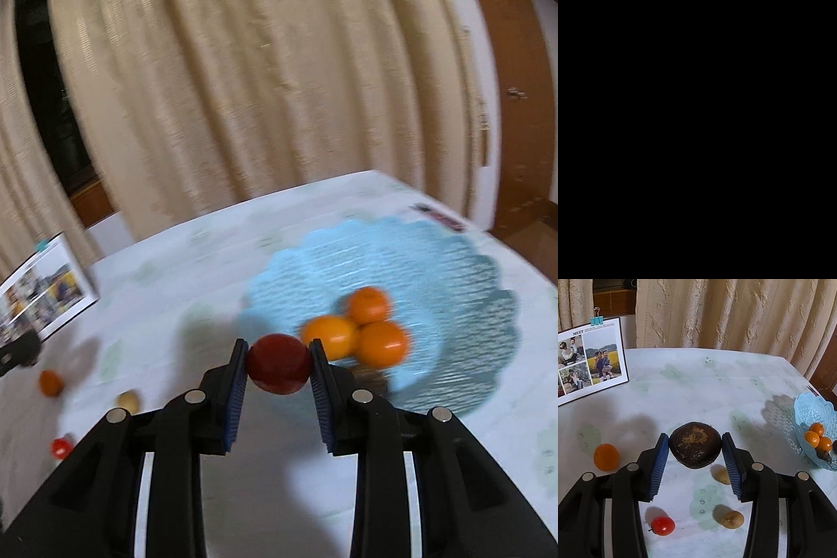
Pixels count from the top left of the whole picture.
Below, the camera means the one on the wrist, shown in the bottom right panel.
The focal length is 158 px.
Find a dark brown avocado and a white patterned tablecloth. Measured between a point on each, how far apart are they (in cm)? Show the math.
Dark brown avocado: pixel (695, 448), depth ≈ 10.8 cm
White patterned tablecloth: pixel (697, 386), depth ≈ 34.8 cm
Difference across the image ≈ 5.9 cm
Depth difference = 34.8 - 10.8 = 24.0 cm
Distance = sqrt(difference across the image^2 + depth difference^2) = sqrt(5.9^2 + 24.0^2) = 24.7 cm
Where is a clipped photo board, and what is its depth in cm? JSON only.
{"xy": [567, 366], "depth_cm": 22.5}
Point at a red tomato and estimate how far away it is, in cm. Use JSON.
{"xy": [662, 525], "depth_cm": 12.8}
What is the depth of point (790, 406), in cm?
35.5
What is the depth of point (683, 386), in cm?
34.1
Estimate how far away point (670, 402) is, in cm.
30.2
